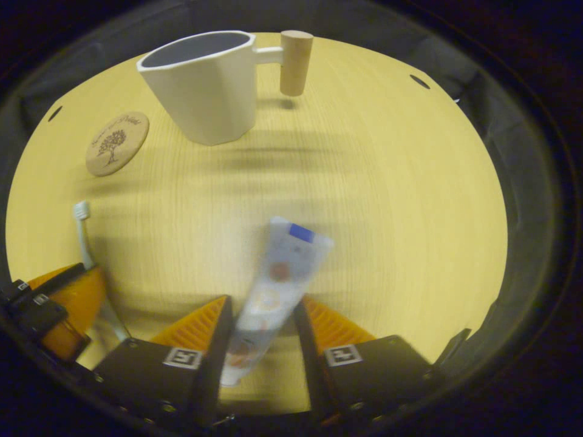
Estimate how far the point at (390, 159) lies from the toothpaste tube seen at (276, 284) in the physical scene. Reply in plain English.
I'd say 18.2 centimeters.
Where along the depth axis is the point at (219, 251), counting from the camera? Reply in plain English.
It's roughly 15.0 centimeters from the lens.
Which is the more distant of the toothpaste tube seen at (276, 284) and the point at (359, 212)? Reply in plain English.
Probably the point at (359, 212).
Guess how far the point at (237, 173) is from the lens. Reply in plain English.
It's roughly 16.3 centimeters from the lens.
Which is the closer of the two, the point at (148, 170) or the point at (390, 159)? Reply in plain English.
Pretty sure it's the point at (148, 170).
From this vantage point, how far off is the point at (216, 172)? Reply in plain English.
About 16.0 centimeters.
